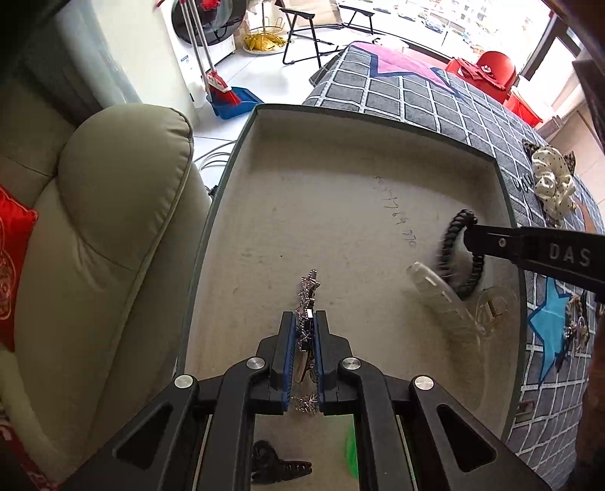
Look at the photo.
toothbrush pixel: Toothbrush not visible.
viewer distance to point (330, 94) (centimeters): 20.3
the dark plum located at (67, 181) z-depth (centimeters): No dark plum visible.
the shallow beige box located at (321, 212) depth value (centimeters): 15.3
